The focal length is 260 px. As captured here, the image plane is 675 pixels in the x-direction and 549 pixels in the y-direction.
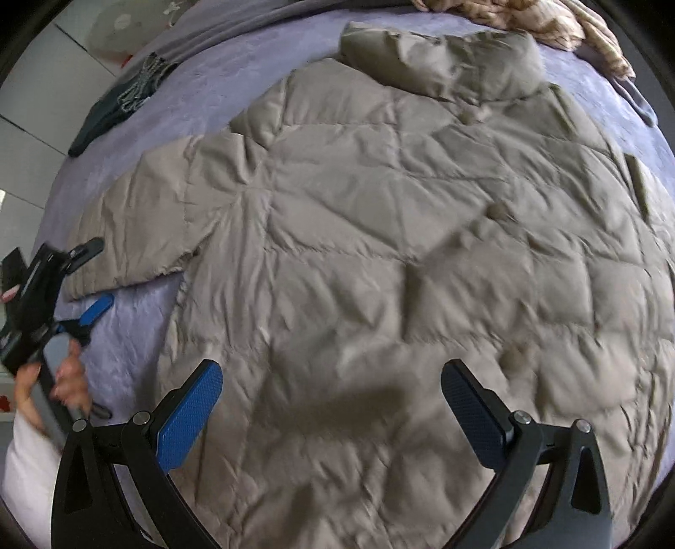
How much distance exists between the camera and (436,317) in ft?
0.46

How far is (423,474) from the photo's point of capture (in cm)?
11.0

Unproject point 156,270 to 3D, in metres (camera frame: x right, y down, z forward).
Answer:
(-0.163, -0.019, 0.205)

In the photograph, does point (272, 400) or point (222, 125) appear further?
point (222, 125)

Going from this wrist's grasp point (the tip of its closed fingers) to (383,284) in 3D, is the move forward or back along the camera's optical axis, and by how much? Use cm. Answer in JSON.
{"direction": "forward", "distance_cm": 2.9}

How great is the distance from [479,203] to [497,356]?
10.7 centimetres

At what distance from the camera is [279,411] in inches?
5.96

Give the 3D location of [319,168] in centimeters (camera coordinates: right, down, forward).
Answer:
(-0.9, -9.6, 19.1)

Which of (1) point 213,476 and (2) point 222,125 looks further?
(2) point 222,125

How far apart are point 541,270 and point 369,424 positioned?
14.6cm

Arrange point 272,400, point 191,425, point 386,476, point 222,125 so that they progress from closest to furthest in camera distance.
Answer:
point 191,425 < point 386,476 < point 272,400 < point 222,125

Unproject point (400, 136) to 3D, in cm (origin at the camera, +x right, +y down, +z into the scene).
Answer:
(5.8, -12.8, 18.5)

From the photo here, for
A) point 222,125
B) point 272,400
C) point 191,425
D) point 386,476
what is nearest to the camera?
point 191,425

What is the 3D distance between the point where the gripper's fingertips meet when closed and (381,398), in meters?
0.04

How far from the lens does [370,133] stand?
0.619 ft

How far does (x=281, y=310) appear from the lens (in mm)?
170

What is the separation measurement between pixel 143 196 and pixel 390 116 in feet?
0.86

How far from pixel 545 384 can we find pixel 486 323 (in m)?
0.06

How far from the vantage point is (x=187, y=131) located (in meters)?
0.26

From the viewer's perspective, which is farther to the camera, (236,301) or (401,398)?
(236,301)

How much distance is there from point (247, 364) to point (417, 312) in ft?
0.39

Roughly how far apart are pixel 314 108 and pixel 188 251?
6.75 inches

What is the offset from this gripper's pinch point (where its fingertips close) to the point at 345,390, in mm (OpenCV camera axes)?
(7, 20, 10)

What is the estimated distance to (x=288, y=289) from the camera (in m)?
0.17

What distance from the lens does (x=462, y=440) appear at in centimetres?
10.8

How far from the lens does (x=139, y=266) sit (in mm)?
211

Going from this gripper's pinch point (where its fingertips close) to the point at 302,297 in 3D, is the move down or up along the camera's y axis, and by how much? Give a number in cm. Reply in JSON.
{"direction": "up", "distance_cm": 3.1}
